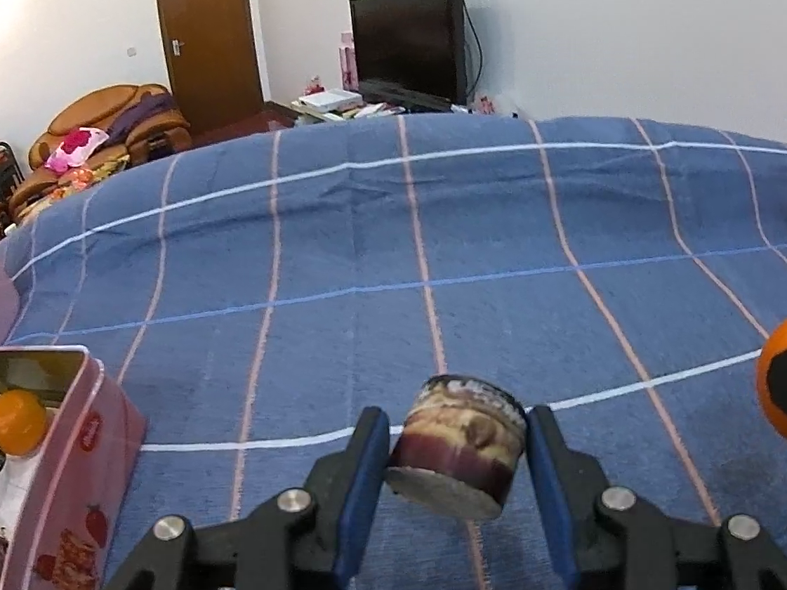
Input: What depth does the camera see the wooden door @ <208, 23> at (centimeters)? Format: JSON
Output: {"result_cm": 273.6}
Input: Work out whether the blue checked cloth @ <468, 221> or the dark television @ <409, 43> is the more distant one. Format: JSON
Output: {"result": "dark television"}
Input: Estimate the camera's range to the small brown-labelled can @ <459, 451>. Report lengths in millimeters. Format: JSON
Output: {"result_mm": 97}
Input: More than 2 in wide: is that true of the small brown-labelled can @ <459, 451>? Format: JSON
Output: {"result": false}
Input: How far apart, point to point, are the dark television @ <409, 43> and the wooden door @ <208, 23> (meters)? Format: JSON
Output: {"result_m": 2.891}
